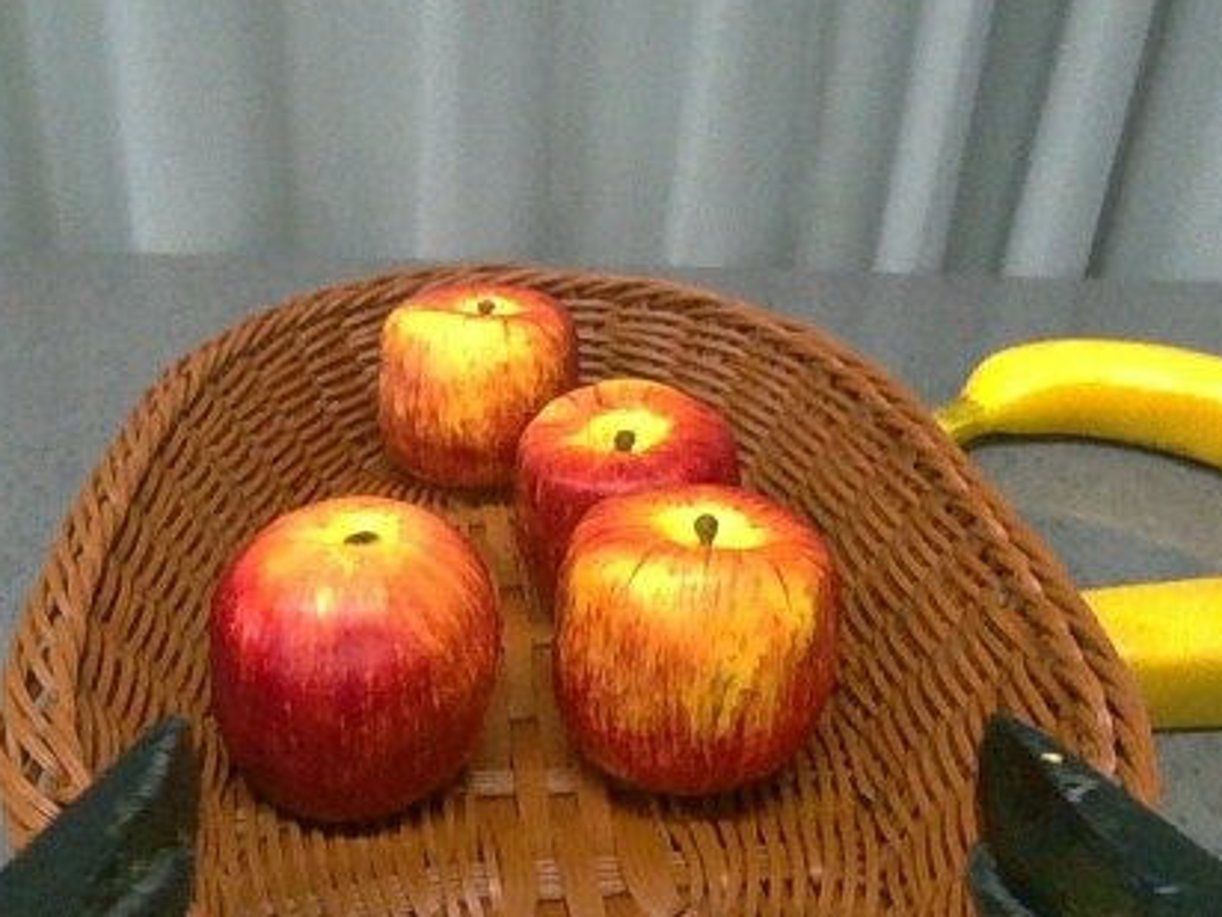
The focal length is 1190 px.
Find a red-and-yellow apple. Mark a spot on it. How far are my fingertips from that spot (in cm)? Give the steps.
Where the fingertips would meet: pixel (563, 736), depth: about 10.2 cm
Red-and-yellow apple: pixel (357, 609), depth: about 25.7 cm
Forward = object depth - fingertip depth = 25.7 - 10.2 = 15.5 cm
Right of the fingertips: about -3.1 cm
Down from the fingertips: about 0.5 cm
Distance = sqrt(forward^2 + right^2 + down^2) = sqrt(15.5^2 + (-3.1)^2 + 0.5^2) = 15.8 cm
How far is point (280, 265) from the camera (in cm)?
67.7
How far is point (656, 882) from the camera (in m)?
0.269
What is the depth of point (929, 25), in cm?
62.7
